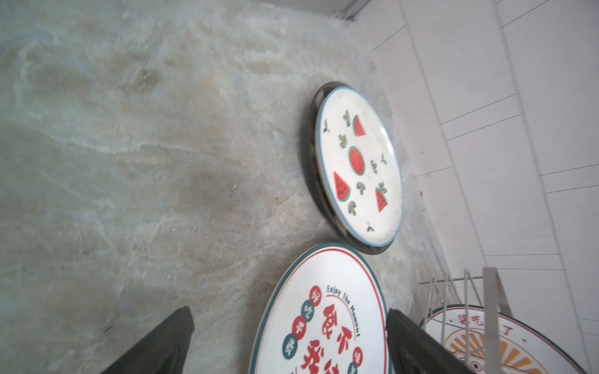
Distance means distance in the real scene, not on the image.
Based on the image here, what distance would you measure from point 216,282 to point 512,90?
1.907 feet

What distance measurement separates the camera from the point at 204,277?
0.500ft

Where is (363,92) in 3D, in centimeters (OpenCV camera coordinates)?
(14.1, -19.0, 39.6)

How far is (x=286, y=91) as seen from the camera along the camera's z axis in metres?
0.247

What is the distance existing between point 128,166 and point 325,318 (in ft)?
0.694

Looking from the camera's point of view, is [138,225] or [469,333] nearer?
[138,225]

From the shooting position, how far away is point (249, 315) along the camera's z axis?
16.8cm

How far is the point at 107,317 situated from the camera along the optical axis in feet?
0.380

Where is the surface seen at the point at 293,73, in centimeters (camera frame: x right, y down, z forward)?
(0.5, -14.9, 26.3)

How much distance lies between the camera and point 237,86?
20.4cm

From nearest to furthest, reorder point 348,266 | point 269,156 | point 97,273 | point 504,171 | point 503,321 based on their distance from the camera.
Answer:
point 97,273 < point 269,156 < point 348,266 < point 503,321 < point 504,171

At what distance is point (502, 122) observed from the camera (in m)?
0.414

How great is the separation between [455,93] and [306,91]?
375 millimetres

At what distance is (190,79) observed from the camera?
6.83 inches

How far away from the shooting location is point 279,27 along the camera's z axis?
262 millimetres

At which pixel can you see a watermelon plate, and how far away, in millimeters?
(359, 165), 296 millimeters

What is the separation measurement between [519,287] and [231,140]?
2.429ft

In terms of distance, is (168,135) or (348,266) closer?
(168,135)
